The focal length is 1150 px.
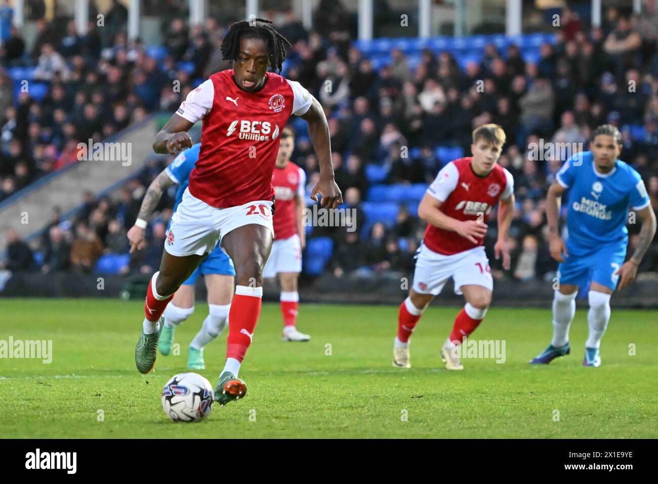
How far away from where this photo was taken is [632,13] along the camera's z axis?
23.6 m

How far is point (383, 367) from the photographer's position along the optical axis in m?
10.2

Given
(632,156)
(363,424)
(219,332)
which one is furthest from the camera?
(632,156)

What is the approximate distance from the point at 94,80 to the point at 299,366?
17920mm

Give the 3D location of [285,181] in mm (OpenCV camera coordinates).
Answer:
(-517, -714, 13625)

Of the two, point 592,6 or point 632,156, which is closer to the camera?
point 632,156

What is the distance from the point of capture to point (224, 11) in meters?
29.4

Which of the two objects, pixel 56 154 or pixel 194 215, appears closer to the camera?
pixel 194 215

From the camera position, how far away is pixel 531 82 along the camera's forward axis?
2081 cm

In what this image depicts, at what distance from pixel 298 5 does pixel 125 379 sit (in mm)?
20770

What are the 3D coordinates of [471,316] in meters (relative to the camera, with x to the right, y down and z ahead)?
(1.25, 0.65, 10.11)

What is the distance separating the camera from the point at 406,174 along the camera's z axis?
21.2 metres

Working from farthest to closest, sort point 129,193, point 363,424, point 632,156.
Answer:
point 129,193 > point 632,156 > point 363,424

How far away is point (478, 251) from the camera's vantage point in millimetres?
10266

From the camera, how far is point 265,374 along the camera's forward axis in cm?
934

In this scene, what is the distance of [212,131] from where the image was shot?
7.35 m

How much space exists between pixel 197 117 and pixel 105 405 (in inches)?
73.7

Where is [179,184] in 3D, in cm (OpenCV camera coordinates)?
(-125, -48, 967)

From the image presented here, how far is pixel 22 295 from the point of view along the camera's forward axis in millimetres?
22000

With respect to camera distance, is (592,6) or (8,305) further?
(592,6)

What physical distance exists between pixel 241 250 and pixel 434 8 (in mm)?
20416

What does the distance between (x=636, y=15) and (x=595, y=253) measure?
12105 millimetres

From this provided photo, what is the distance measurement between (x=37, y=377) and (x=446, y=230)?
373 centimetres
